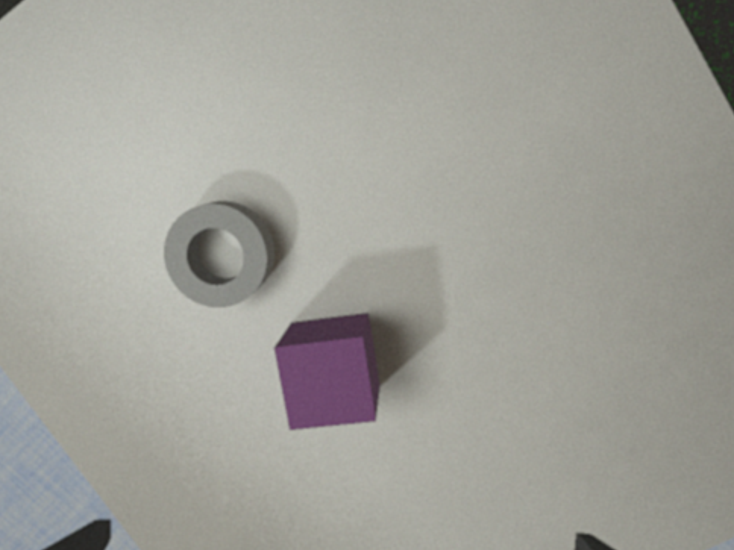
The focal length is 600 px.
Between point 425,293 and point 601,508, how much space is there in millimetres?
168

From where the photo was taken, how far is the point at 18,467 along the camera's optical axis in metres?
0.383

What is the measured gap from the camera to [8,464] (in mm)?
383

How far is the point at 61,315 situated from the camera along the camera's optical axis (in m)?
0.358

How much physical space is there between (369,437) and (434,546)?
3.24 inches

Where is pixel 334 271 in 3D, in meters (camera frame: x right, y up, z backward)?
(-0.019, 0.002, -0.341)

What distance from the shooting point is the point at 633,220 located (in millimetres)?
323

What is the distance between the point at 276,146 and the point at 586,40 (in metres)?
0.170

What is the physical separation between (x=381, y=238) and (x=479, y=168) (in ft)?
0.214

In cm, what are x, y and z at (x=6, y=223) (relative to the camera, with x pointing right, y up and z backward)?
(-21.3, 3.0, -34.8)

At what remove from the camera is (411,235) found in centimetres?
33.3

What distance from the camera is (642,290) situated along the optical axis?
331 millimetres

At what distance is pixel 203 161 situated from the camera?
13.10 inches

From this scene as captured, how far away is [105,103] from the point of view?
330mm
